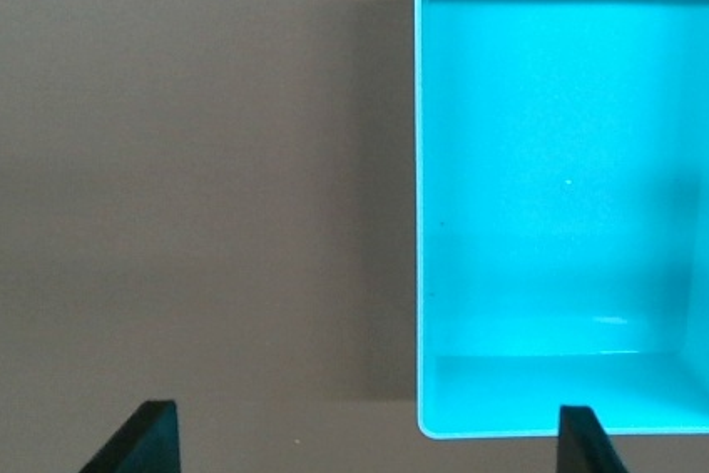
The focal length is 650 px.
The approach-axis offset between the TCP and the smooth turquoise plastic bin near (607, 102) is 0.344 m.
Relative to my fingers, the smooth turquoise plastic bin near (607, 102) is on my right.
